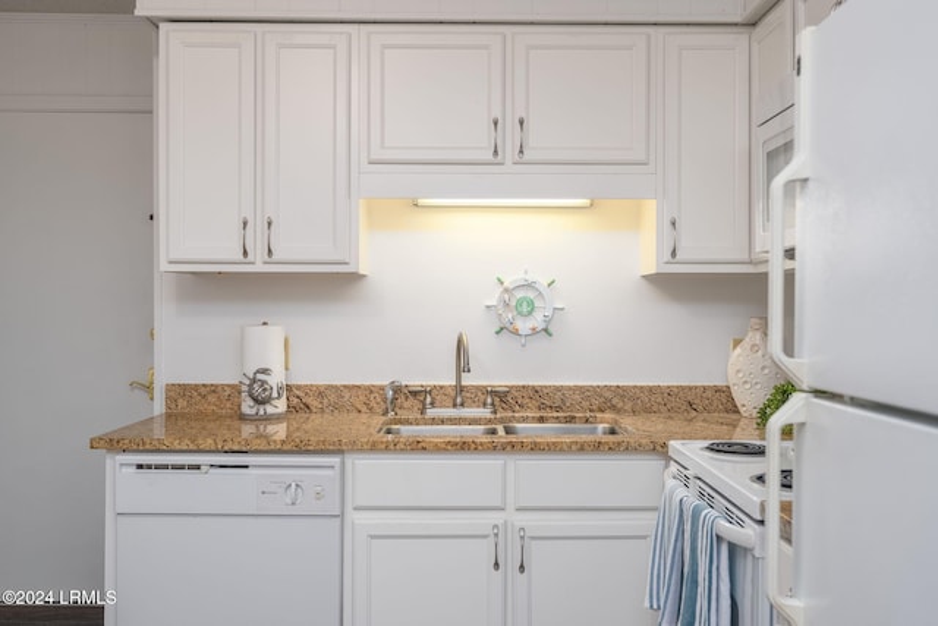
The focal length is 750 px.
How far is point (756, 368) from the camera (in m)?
2.705
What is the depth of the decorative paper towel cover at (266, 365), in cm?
264.6
